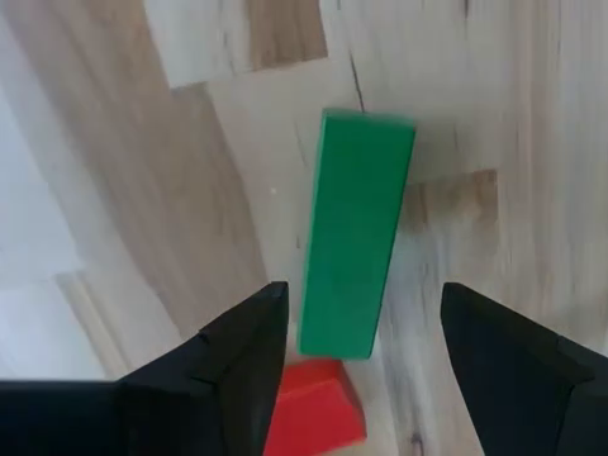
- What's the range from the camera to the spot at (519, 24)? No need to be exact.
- 11 cm.
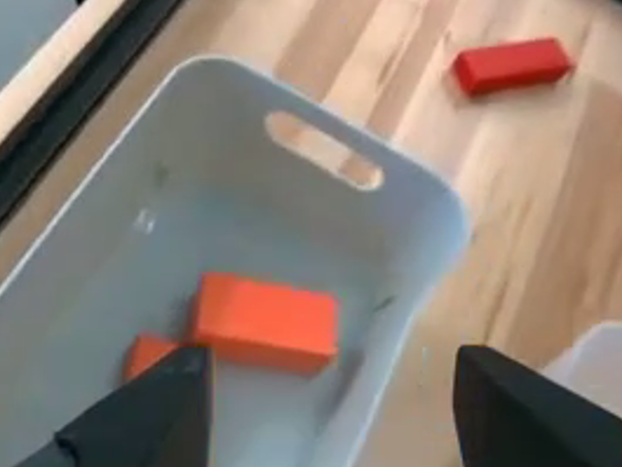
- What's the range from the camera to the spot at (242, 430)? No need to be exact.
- 33 cm.
